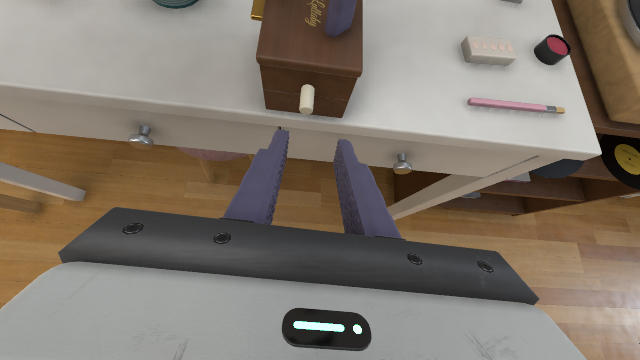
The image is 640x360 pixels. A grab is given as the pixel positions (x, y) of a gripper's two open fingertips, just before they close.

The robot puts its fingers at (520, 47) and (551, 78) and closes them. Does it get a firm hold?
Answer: No

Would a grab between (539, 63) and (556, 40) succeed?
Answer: Yes

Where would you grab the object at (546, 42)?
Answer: [[533, 38], [565, 67]]

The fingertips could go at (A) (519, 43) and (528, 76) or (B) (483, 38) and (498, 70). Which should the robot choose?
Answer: B

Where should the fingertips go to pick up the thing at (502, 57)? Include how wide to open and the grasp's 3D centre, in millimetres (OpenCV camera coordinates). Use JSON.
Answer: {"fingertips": [[459, 57], [516, 61]], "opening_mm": 90, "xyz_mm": [237, -169, 346]}

